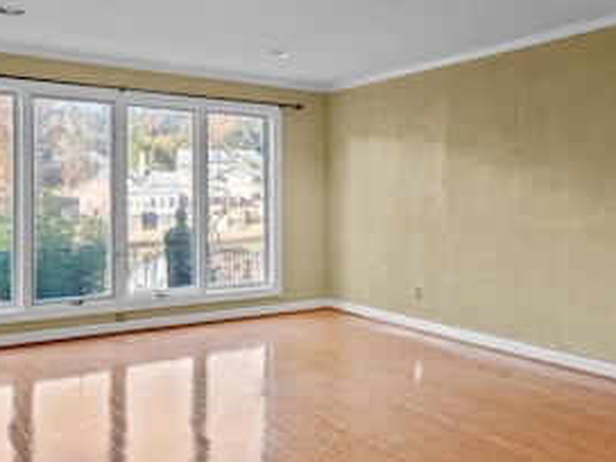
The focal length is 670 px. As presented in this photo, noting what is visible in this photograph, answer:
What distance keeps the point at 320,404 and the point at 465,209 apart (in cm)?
241

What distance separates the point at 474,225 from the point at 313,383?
2058mm

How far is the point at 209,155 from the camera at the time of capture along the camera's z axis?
7.21 meters

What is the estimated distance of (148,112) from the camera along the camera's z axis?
6.91 metres

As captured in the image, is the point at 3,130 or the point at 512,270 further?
the point at 3,130

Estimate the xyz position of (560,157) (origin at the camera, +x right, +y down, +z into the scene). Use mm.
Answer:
(1945, -564, 4849)

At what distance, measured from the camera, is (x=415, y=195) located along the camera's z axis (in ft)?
21.1

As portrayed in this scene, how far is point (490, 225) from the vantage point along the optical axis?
555 centimetres

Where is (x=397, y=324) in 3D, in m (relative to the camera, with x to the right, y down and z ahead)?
(0.93, 0.94, 6.67)

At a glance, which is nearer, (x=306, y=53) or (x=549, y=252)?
(x=549, y=252)

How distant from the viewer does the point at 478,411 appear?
3961 mm

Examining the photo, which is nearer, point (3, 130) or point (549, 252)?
point (549, 252)

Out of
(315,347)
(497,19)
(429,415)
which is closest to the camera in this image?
(429,415)

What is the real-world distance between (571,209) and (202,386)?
293 cm

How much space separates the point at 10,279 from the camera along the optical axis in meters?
6.37

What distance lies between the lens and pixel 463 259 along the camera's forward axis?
231 inches

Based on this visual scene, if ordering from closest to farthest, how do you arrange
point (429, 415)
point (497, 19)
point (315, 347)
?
point (429, 415) → point (497, 19) → point (315, 347)

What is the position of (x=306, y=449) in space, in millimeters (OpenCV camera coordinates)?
(22, 1113, 3502)

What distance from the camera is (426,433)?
143 inches

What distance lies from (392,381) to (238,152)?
3.59 meters

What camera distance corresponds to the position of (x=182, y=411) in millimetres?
4246

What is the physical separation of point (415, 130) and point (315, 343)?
2223 millimetres

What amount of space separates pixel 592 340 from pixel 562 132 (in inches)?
62.1
